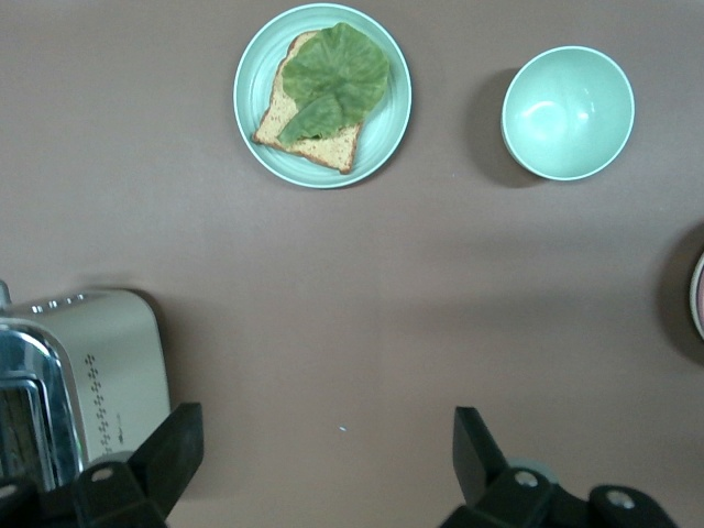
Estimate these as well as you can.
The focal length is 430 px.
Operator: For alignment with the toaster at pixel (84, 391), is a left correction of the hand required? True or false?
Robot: True
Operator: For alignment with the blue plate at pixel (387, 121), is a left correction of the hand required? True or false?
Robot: False
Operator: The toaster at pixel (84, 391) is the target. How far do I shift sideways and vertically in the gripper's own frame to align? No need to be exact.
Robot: 23 cm left / 7 cm down
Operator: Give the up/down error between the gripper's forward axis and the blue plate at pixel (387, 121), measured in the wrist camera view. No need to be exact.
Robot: 20 cm up
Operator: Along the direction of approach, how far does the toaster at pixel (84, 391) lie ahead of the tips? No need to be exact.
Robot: 21 cm
